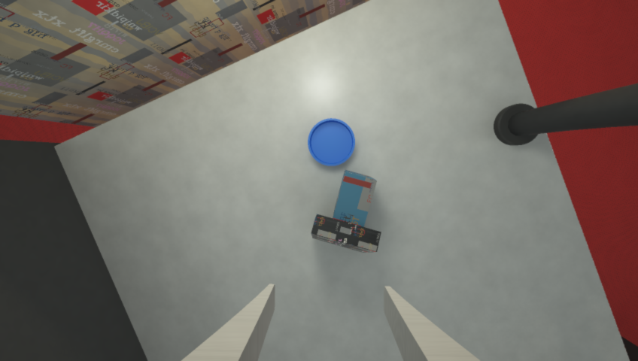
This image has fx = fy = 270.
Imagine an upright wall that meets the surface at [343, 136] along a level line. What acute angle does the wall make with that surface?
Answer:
roughly 90°
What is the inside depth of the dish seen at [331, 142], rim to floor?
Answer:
roughly 1.6 cm
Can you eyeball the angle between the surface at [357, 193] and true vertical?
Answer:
roughly 90°
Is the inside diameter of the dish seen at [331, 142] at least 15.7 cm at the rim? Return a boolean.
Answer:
false
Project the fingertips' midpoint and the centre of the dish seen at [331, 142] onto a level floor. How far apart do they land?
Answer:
roughly 12.1 cm
